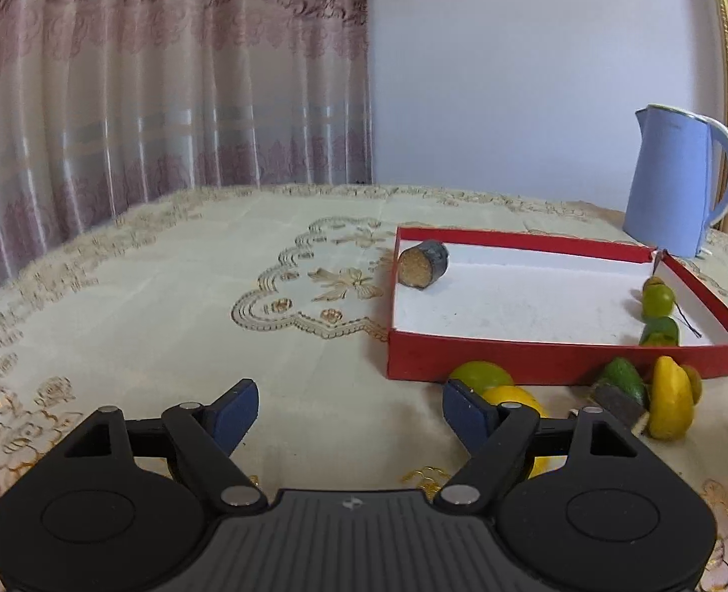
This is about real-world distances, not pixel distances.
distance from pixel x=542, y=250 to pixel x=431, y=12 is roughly 115 centimetres
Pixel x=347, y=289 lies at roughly 32 centimetres from the camera.
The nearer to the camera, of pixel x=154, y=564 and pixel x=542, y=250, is pixel x=154, y=564.
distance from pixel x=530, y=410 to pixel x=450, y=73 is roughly 130 centimetres
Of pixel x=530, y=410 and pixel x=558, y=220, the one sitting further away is pixel x=558, y=220.
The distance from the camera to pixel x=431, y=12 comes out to 101 centimetres.
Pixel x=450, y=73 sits 109 centimetres from the camera.
